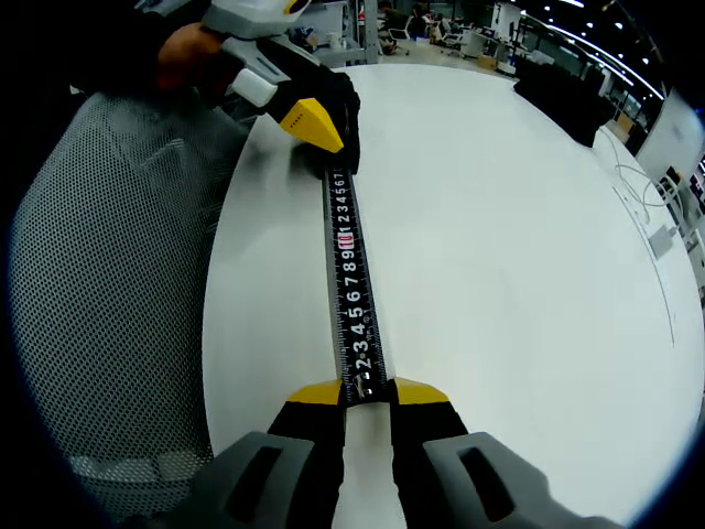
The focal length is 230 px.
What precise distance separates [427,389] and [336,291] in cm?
7.5

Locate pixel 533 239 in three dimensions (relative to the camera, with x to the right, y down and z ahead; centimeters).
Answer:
(15.0, -2.8, 16.3)

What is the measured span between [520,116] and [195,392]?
57.2cm

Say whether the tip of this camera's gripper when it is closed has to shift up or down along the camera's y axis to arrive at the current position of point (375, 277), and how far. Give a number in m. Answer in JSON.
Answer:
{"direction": "up", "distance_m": 0.058}

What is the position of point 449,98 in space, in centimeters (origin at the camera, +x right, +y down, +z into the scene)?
(14.4, -28.1, 28.3)

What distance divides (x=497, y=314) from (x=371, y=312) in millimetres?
87

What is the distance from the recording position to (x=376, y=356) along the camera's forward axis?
0.12 metres

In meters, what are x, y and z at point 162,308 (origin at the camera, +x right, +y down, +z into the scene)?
(-0.155, 0.029, 0.132)

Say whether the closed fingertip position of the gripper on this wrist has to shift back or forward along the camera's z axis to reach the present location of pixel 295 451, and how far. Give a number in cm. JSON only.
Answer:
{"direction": "back", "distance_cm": 7.3}

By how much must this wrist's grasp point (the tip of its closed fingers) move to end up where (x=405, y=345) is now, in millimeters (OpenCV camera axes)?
(23, -17, 9)

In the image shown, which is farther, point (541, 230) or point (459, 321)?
point (541, 230)

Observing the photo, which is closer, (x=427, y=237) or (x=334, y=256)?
(x=334, y=256)

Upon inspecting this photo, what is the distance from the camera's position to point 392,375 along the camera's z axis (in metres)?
0.13

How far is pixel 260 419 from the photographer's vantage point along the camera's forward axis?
11.6 centimetres

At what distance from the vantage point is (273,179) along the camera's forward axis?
206mm

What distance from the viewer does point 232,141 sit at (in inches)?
9.48

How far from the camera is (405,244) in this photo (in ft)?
0.54

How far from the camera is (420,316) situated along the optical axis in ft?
0.47

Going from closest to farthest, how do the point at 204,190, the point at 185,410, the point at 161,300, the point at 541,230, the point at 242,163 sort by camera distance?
the point at 185,410
the point at 161,300
the point at 541,230
the point at 204,190
the point at 242,163

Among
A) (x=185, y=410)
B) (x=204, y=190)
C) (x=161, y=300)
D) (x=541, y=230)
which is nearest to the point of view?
(x=185, y=410)

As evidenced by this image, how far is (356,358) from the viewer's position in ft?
0.39

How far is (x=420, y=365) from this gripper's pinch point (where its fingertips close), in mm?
32

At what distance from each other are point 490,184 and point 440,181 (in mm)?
54

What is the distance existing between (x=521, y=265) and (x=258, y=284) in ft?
0.66

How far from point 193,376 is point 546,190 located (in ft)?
1.27

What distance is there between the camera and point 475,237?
6.50 inches

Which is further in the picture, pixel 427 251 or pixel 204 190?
pixel 204 190
